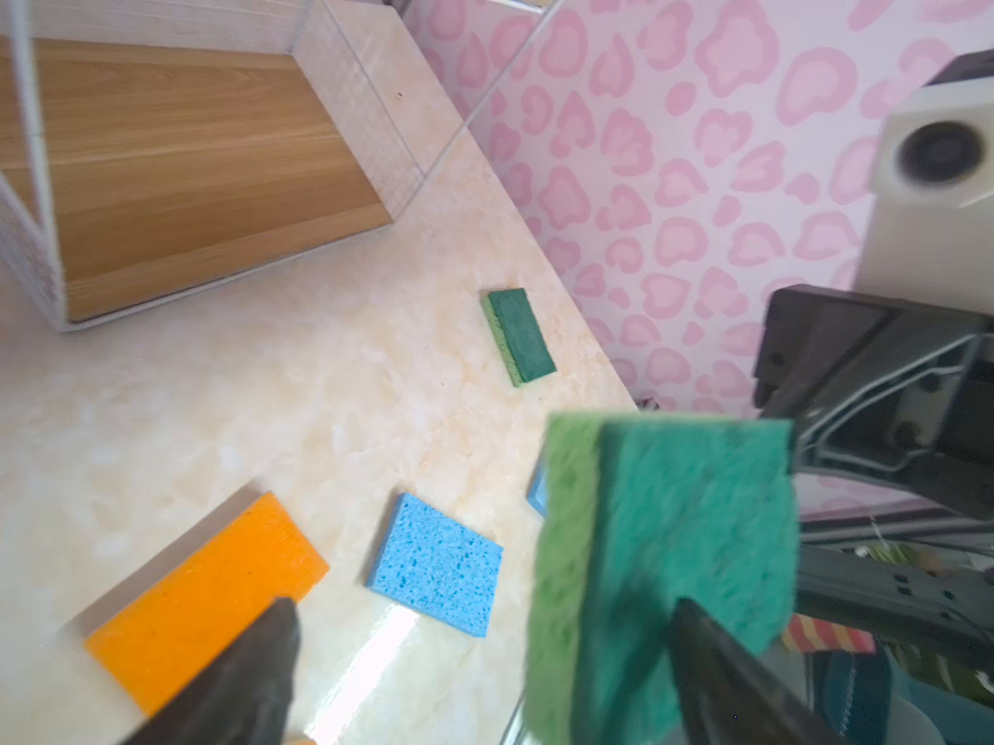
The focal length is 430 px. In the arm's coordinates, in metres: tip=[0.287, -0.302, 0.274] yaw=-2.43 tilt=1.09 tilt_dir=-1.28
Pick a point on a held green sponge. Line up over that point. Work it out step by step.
Held green sponge: at (677, 519)
Going straight down, the gripper lands at: (231, 619)
Gap right in the picture ≈ 0.031 m
Gap up in the picture ≈ 0.019 m
Picture right, in the arm's axes = (cos(yaw), sin(yaw)) = (cos(-2.43), sin(-2.43)) = (-0.757, -0.653)
Picture up, in the arm's axes = (-sin(yaw), cos(yaw)) = (0.653, -0.757)
Move = gap right · picture right + gap up · picture up = 0.031 · (-0.757, -0.653) + 0.019 · (0.653, -0.757) = (-0.011, -0.035) m
Target = tip + move = (0.287, -0.302) + (-0.011, -0.035) = (0.276, -0.337) m
Distance to move = √((-0.011)² + (-0.035)²) = 0.037 m
Lined up before the move (within 0.02 m)? 0.037 ≥ 0.02, so no
